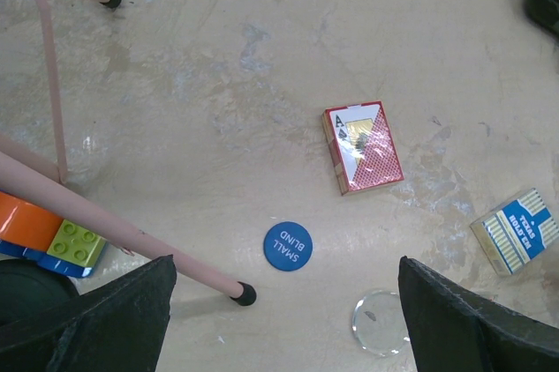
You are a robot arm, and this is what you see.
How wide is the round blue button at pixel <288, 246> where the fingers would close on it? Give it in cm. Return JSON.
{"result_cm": 4.9}

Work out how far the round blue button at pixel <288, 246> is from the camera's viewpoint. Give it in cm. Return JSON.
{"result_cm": 37.6}

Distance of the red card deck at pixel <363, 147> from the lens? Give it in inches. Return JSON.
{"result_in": 15.5}

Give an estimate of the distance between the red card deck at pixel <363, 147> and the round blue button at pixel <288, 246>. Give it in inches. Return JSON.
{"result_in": 5.0}

